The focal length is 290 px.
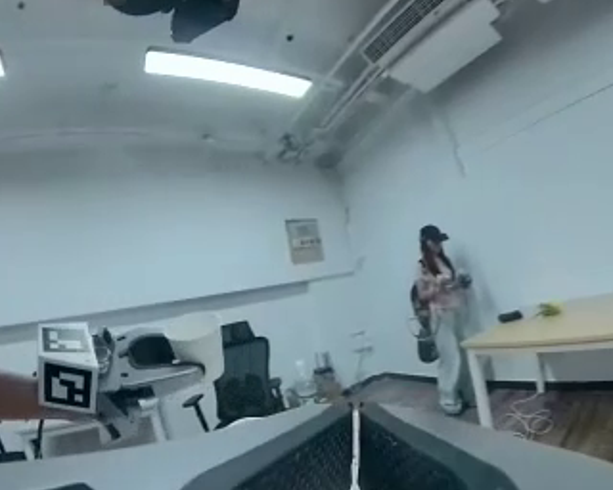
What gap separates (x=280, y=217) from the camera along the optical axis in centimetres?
347.9

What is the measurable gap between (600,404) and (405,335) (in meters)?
2.087

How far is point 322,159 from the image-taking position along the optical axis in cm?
396.1

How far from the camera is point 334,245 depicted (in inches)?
145.76

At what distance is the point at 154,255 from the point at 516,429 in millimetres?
3365

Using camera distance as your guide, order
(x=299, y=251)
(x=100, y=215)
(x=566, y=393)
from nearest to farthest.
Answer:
(x=566, y=393), (x=100, y=215), (x=299, y=251)

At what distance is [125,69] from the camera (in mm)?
2144

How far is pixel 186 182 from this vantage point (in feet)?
10.065

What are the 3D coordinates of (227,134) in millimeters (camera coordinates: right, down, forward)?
(-836, -1133, 2932)

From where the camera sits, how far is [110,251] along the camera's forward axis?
2.573m

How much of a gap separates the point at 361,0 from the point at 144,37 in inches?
69.37

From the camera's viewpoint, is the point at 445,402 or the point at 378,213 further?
the point at 378,213

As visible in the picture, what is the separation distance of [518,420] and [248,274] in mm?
2805

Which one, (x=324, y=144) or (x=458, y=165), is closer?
(x=458, y=165)

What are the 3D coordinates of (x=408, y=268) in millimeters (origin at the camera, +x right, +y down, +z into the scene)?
(1104, 256, 2993)

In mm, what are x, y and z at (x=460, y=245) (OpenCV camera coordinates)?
(1412, -3, 2429)

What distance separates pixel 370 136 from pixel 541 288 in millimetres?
2514

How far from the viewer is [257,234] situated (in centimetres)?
329.4

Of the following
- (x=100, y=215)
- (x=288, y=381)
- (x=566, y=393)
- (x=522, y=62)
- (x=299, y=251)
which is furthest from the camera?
(x=299, y=251)

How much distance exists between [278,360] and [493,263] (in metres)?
2.401

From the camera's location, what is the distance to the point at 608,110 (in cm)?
124.5

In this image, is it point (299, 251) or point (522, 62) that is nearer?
point (522, 62)

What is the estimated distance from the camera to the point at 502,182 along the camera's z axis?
6.666 ft
